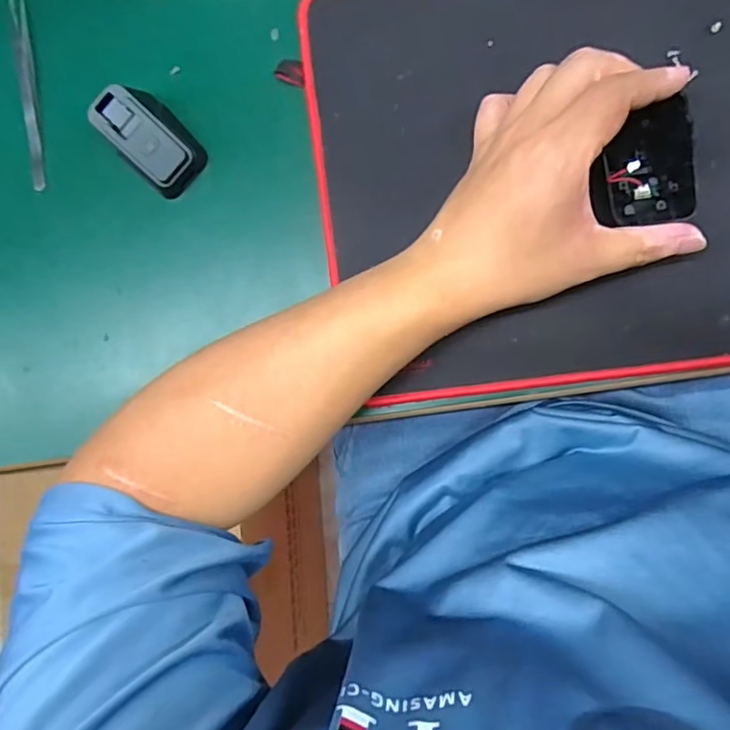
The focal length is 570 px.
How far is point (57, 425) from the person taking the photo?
41.2 cm

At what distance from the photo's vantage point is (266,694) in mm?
271

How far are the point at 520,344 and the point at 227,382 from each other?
0.578 ft

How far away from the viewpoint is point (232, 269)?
38.6cm

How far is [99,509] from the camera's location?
29.8 cm

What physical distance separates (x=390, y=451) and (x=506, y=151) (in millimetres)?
276

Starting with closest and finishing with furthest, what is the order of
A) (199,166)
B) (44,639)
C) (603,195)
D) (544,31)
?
(44,639), (603,195), (544,31), (199,166)

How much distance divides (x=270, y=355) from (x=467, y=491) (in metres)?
0.206

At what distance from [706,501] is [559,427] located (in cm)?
10.1

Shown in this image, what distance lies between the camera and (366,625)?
323 millimetres

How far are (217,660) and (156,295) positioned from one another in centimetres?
23.8

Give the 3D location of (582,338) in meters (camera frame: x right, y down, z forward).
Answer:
(0.131, -0.016, 0.342)

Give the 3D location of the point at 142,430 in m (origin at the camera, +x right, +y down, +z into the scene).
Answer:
(-0.119, 0.035, 0.307)

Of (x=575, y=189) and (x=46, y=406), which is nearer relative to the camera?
(x=575, y=189)

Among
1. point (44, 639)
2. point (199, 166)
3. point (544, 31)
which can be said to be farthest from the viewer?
point (199, 166)

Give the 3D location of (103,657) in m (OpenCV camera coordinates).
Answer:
(-0.112, 0.125, 0.245)

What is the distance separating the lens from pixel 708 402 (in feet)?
1.478

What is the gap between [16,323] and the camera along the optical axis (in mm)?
405

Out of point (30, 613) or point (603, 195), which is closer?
point (30, 613)

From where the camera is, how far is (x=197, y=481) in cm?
31.0

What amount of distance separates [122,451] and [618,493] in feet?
0.995

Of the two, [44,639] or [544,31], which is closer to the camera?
[44,639]

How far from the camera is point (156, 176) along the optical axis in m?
0.364
